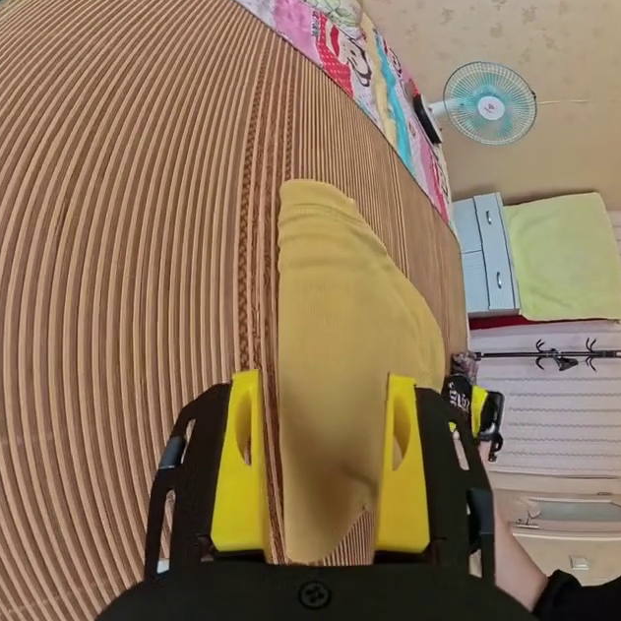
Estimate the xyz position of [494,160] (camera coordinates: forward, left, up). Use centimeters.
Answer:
(133.4, -103.5, 95.1)

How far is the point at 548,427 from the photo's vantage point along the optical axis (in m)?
1.50

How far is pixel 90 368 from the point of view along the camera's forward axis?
0.345 ft

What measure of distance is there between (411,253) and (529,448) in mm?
2169

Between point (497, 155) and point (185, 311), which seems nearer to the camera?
point (185, 311)

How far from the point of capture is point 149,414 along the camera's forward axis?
123mm

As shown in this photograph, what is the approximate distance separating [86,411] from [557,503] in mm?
2454

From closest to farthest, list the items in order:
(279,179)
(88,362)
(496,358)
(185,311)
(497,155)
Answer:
1. (88,362)
2. (185,311)
3. (279,179)
4. (497,155)
5. (496,358)

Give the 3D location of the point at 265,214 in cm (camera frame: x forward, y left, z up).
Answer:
(21.9, 3.6, 7.8)

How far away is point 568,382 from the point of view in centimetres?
146.0

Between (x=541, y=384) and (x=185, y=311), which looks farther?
(x=541, y=384)

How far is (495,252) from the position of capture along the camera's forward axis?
154.4 cm

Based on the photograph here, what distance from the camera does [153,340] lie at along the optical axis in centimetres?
13.5

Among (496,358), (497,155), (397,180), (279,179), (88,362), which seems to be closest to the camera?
(88,362)

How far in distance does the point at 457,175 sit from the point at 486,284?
0.71m

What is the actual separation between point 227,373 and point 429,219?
0.68 metres

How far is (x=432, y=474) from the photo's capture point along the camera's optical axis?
0.217ft

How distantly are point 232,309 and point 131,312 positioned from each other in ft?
0.22

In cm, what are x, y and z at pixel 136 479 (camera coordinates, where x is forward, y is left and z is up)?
(10.6, 9.1, -7.9)

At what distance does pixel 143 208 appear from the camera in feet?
0.46

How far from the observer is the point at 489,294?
154.0cm

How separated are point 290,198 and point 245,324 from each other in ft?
0.40

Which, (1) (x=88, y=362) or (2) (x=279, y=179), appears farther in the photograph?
(2) (x=279, y=179)
